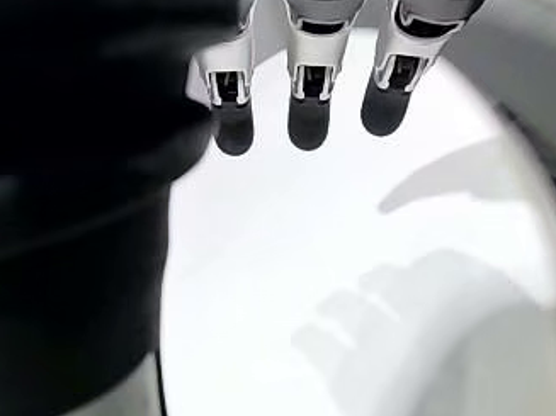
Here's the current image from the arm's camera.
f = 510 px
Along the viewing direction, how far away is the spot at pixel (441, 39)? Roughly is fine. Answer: Approx. 12 centimeters.
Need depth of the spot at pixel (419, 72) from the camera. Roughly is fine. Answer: Approx. 14 centimeters.
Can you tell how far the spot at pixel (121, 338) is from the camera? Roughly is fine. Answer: Approx. 7 centimeters.
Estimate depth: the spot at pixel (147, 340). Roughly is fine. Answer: Approx. 7 centimeters.
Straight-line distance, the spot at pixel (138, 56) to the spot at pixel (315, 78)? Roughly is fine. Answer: Approx. 10 centimeters.
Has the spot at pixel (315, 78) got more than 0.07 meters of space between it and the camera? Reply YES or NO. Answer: YES.
